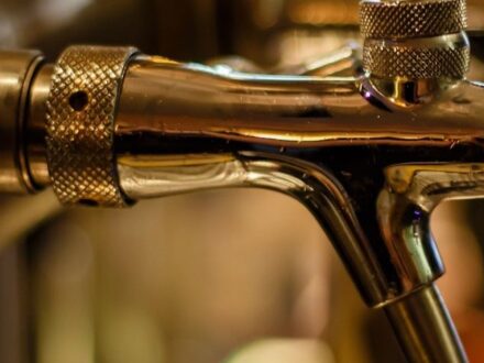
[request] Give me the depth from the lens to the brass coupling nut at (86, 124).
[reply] 36.2 cm
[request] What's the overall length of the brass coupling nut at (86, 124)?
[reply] 3.3 cm
